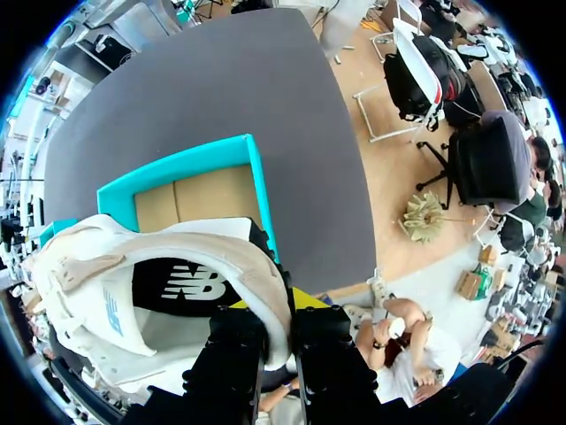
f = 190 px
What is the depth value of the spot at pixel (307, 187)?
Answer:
About 0.406 m from the camera.
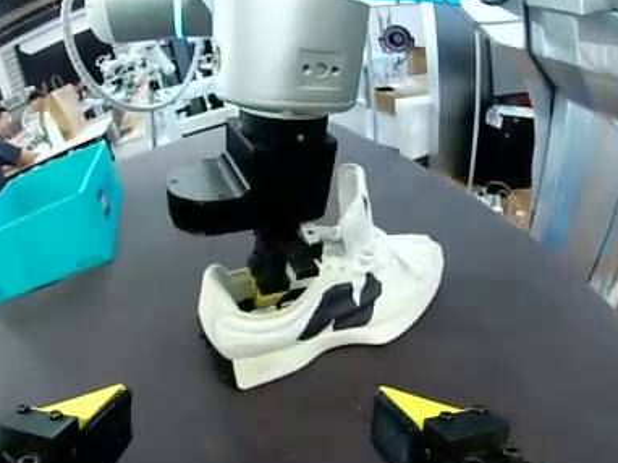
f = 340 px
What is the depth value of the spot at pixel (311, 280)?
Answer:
About 0.301 m from the camera.
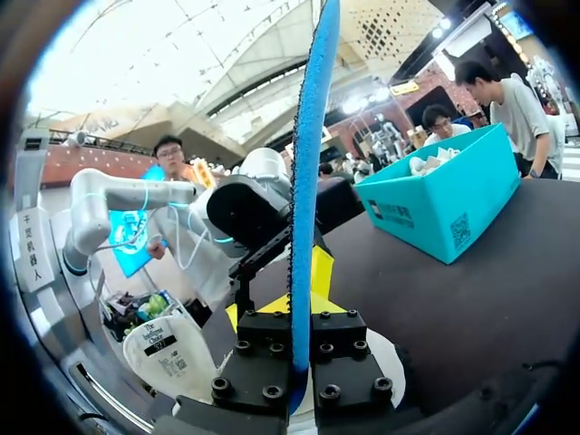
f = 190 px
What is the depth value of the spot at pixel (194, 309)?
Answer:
About 2.170 m from the camera.
